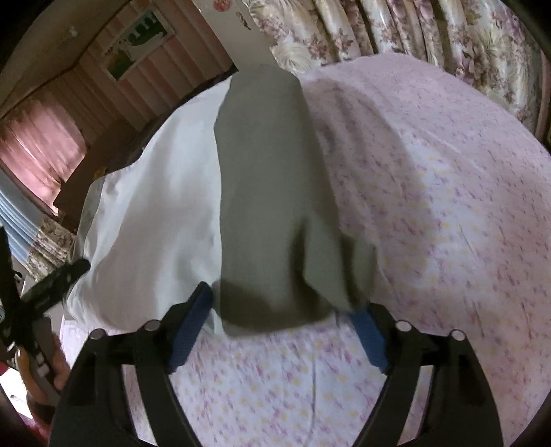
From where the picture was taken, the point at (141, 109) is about 256.0 centimeters away.
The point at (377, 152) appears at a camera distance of 15.8 centimeters.
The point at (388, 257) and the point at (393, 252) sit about 0.5 centimeters from each other.
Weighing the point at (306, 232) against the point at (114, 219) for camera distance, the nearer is the point at (306, 232).
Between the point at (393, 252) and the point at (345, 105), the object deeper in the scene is the point at (345, 105).
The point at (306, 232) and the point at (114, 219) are 33.7 centimeters apart.
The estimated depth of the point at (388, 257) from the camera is 11.3 centimeters.
